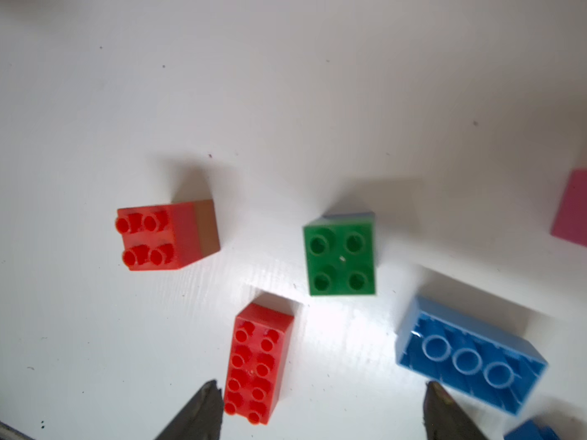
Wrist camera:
Going straight from the long red brick near (258, 363) to the long blue brick near (471, 354) covers four inches.
From where the picture was taken, the long red brick near (258, 363) is about six inches away.
From the viewpoint of this photo, the long blue brick near (471, 354) is five inches away.
